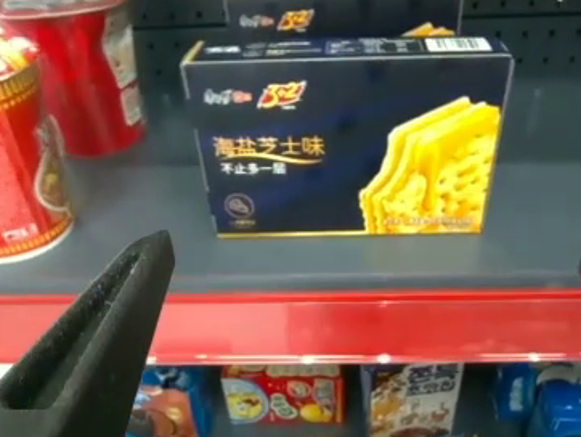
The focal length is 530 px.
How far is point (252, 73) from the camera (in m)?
0.257
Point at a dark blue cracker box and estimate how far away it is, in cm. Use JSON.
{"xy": [349, 138], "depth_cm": 27.7}
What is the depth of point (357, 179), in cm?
29.2
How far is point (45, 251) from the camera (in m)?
0.326
